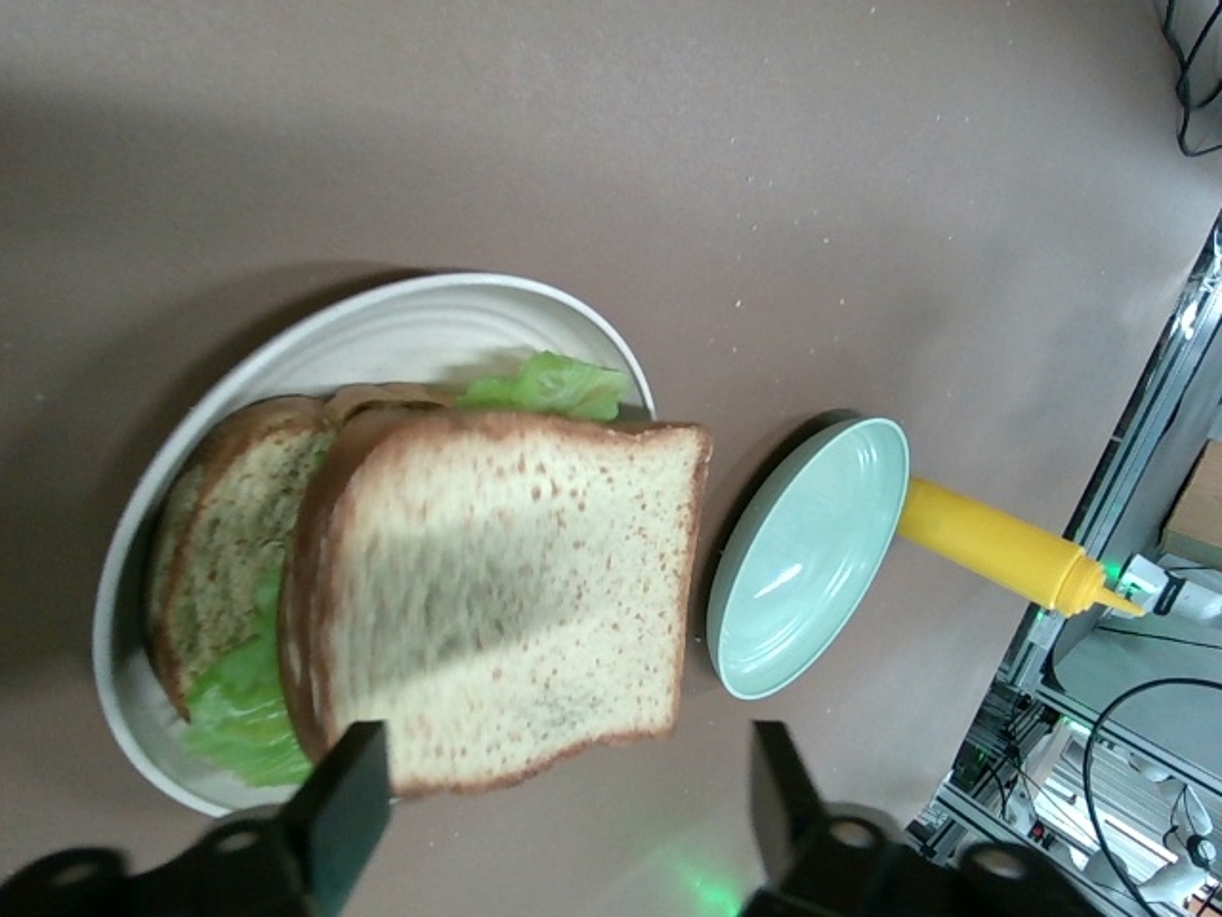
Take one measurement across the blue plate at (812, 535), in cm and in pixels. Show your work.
Actual size ≈ 19.0 cm
Edges: (726, 686), (882, 418)
Apparent size = √((882 - 726)² + (686 - 418)²) = 310 px
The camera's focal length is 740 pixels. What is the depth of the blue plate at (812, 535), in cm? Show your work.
Distance = focal length × actual size / apparent size = 740 × 19.0 / 310 = 45.4 cm
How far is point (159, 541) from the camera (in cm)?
18.5
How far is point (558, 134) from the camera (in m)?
0.240
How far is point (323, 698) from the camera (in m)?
0.177
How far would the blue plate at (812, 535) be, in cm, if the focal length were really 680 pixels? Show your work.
Distance = focal length × actual size / apparent size = 680 × 19.0 / 310 = 41.7 cm
